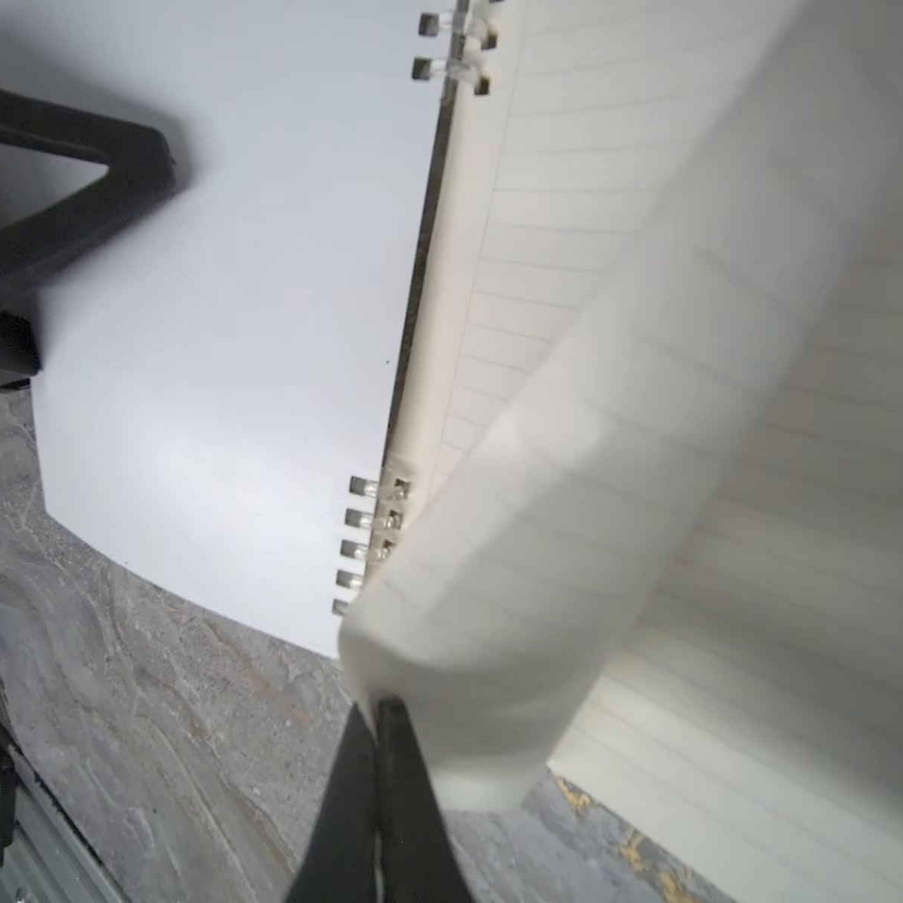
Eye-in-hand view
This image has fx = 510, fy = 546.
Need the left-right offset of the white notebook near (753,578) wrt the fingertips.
Around 8.1 centimetres right.
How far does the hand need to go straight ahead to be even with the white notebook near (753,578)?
The white notebook near (753,578) is 2.5 centimetres ahead.
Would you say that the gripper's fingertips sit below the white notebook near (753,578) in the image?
Yes.
